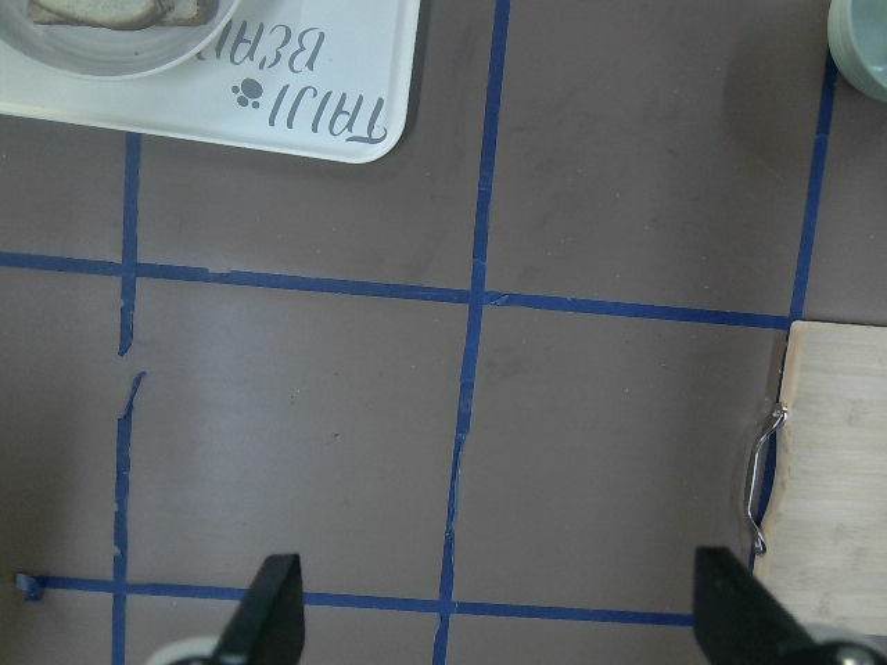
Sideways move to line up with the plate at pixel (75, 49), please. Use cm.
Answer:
Left by 25.8cm.
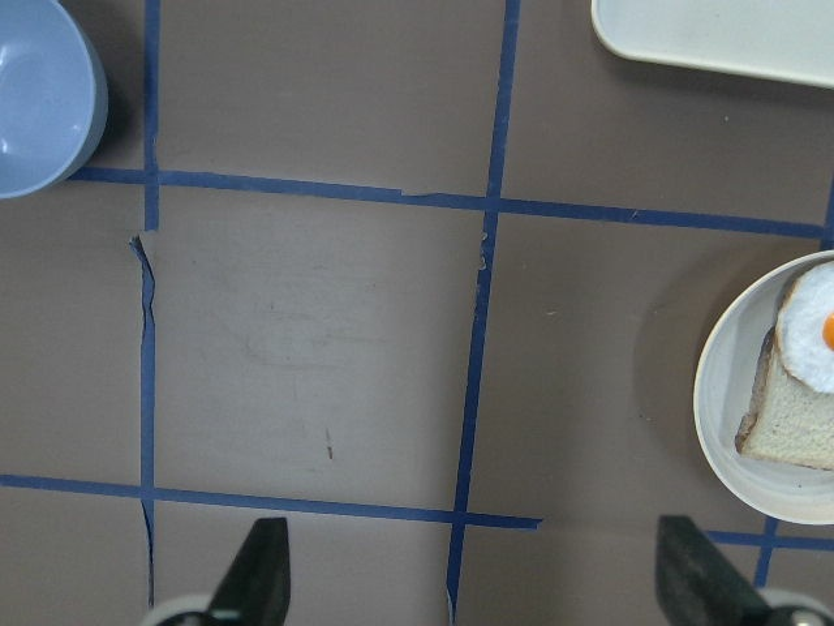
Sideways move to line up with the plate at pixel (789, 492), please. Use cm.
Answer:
Right by 26.0cm.
